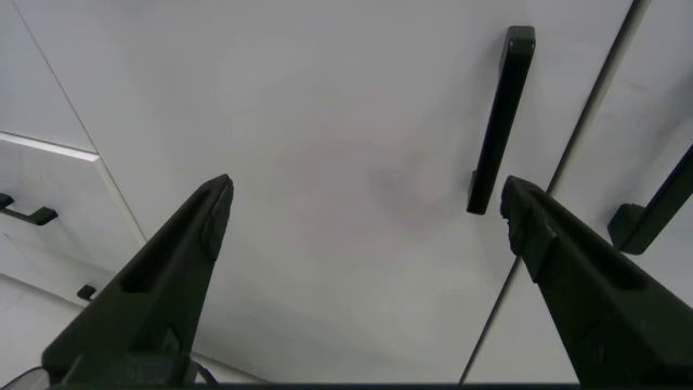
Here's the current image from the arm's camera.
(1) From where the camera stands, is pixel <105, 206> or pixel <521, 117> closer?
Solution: pixel <521, 117>
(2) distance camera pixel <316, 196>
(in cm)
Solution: 27.2
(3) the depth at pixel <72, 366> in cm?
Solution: 6.0
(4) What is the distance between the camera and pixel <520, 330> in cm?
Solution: 28.0
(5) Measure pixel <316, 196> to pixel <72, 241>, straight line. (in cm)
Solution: 45.6
